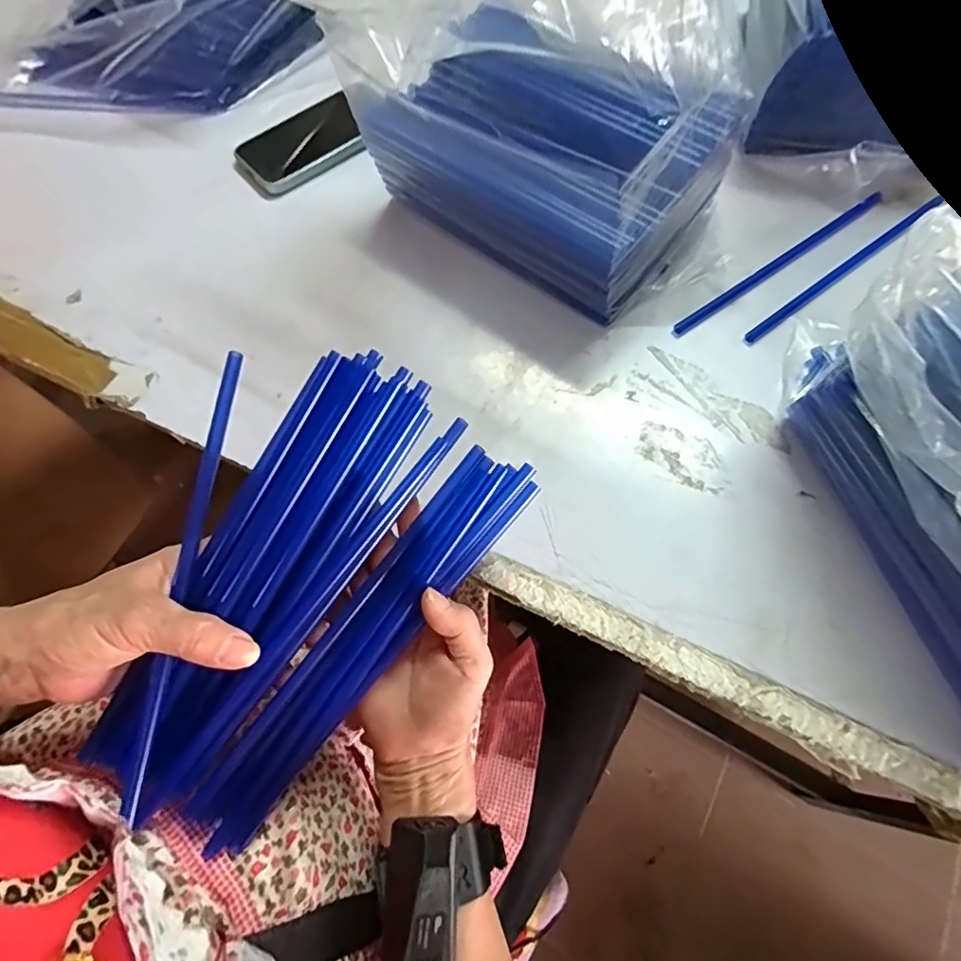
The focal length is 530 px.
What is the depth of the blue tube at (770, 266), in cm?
45.6
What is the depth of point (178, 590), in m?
0.28
